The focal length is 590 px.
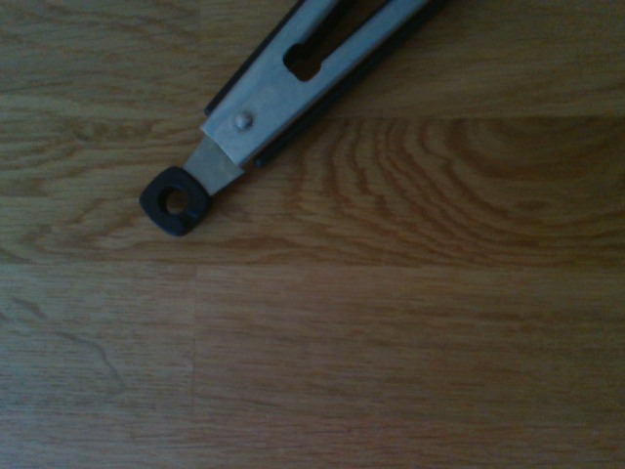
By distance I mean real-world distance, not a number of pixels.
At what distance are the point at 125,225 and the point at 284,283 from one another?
7.1 cm

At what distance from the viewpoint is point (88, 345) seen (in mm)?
249

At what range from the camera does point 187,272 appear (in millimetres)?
246

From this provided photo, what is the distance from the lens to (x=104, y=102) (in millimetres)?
248

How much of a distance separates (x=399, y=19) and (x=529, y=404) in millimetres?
156

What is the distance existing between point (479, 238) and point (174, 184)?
4.87 inches

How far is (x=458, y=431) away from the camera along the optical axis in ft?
0.778

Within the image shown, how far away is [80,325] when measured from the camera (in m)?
0.249

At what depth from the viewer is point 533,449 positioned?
0.771 feet

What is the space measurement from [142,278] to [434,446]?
136 mm

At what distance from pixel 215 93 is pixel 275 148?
37mm

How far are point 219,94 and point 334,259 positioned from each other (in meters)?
0.079

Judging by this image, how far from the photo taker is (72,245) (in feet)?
0.819

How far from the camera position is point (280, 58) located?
0.222m

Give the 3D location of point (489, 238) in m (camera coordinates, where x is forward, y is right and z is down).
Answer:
(0.237, 0.070, 0.004)

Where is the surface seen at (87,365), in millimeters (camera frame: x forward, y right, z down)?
(249, -94, 57)

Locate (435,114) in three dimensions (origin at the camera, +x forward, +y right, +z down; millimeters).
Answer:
(238, 49, -46)

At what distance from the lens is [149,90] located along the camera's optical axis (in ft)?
0.809
